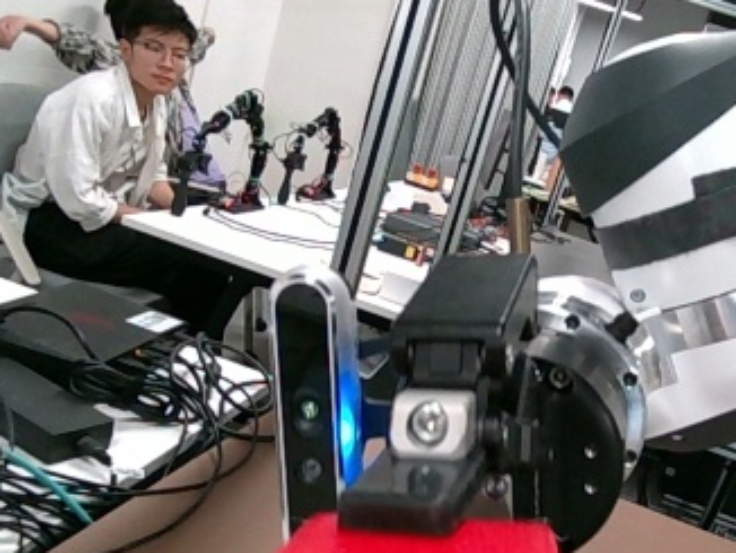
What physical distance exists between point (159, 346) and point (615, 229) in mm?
855

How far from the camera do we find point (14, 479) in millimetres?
817

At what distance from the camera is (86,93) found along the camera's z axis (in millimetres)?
2894

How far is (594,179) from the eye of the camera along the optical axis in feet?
1.274

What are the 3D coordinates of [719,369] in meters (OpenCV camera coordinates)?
(0.156, 0.041, 0.373)

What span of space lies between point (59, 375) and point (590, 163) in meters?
0.774

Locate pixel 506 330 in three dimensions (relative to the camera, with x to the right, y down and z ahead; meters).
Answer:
(0.040, 0.015, 0.246)

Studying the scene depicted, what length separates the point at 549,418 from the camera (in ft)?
1.052

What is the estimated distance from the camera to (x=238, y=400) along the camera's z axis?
1.131 m

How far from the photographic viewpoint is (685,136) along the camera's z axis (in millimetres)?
363

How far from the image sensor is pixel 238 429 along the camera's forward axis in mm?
1067

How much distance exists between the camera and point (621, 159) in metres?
0.377

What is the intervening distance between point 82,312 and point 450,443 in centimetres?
104.0

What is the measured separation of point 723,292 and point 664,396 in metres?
0.054

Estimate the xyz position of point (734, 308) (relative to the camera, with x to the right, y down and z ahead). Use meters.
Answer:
(0.161, 0.013, 0.368)

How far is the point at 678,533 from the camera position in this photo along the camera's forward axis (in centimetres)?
115.5

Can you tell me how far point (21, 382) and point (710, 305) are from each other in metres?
0.794
